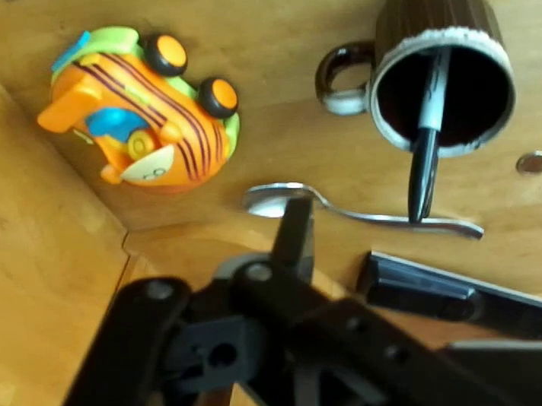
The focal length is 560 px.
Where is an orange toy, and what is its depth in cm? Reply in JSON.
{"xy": [188, 128], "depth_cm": 32.7}
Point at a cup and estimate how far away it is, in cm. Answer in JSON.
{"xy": [437, 2], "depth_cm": 27.6}
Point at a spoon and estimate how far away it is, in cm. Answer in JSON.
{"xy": [366, 217], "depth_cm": 46.6}
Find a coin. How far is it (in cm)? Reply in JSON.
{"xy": [533, 162], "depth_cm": 42.1}
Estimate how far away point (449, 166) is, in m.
0.427
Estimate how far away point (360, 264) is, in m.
0.517
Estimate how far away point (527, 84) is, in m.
0.372
